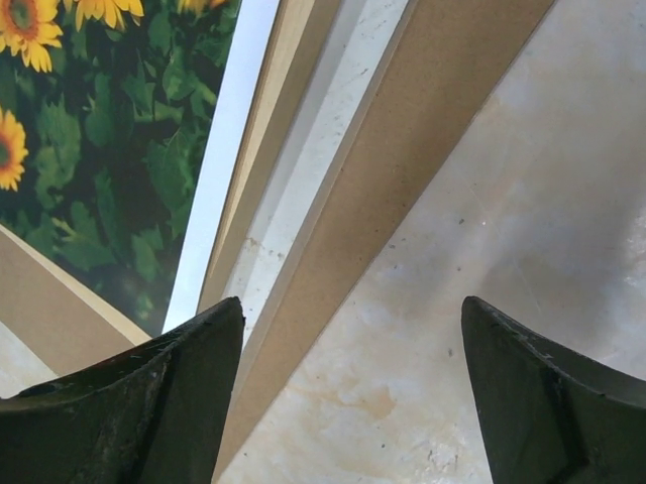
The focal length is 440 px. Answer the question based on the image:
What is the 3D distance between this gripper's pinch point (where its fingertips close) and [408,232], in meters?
0.04

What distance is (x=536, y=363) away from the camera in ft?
0.28

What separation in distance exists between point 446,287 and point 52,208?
20.4cm

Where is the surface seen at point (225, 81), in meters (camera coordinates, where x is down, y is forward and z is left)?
(-0.058, 0.162, 0.035)

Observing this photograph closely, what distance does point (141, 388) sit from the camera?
0.08m

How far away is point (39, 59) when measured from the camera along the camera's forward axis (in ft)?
0.72

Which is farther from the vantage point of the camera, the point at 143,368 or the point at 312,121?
the point at 312,121

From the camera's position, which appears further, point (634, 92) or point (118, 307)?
point (118, 307)

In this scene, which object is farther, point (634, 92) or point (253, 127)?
point (253, 127)

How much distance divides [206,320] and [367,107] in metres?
0.09

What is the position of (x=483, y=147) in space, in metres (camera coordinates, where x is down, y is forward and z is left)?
(-0.031, 0.139, -0.053)

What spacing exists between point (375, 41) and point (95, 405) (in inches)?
5.13

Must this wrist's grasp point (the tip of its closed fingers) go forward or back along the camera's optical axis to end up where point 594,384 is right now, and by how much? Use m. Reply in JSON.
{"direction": "back", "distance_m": 0.077}

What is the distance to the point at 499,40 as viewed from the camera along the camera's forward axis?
5.01 inches

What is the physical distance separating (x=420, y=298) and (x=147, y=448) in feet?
0.37

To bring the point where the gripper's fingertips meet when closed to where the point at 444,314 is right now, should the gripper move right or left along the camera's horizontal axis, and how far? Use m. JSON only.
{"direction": "right", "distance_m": 0.037}

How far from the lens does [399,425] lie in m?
0.19

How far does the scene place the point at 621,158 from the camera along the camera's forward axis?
121mm

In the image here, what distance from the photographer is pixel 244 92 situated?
16.1 centimetres

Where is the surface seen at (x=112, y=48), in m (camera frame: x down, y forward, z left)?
(-0.081, 0.190, 0.087)

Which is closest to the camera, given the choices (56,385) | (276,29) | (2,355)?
(56,385)

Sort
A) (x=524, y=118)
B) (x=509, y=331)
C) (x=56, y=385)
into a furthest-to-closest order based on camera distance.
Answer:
(x=524, y=118), (x=509, y=331), (x=56, y=385)

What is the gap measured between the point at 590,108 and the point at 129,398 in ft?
0.45

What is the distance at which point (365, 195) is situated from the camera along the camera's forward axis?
0.542 feet

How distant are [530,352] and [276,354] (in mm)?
145

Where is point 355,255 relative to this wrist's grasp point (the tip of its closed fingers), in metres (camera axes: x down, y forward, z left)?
(-0.016, 0.027, -0.003)

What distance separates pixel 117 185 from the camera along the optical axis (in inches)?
8.27
